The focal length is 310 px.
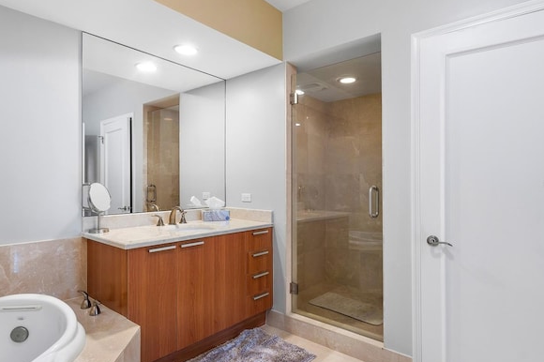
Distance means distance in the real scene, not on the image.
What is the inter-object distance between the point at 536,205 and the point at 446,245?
19.1 inches

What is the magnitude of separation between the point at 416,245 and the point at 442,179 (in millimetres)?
439

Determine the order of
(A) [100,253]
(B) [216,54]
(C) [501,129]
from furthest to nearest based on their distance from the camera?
(B) [216,54] > (A) [100,253] > (C) [501,129]

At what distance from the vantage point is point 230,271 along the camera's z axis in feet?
7.80

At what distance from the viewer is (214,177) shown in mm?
3074

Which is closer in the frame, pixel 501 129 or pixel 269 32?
pixel 501 129

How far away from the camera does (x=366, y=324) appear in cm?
235

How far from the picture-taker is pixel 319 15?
2483 millimetres

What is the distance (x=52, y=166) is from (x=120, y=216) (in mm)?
576

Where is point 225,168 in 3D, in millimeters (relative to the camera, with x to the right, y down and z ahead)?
(-463, -126, 3122)

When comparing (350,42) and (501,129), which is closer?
(501,129)

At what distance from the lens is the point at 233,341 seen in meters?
2.40

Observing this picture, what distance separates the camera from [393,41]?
2.09 m

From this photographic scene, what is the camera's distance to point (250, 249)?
2.56 m

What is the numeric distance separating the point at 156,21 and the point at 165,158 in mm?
1140

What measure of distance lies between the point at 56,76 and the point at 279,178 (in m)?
1.74

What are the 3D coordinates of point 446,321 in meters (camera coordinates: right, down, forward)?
(1.04, 0.84, 1.83)

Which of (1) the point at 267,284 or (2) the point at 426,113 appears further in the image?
(1) the point at 267,284

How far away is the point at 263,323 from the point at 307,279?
55cm

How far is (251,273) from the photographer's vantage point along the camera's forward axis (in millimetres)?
2549

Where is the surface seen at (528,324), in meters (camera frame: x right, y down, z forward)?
(1.35, 0.75, 1.61)

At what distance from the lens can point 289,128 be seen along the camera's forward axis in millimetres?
2703

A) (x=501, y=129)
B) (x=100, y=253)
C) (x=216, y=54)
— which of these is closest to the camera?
(x=501, y=129)
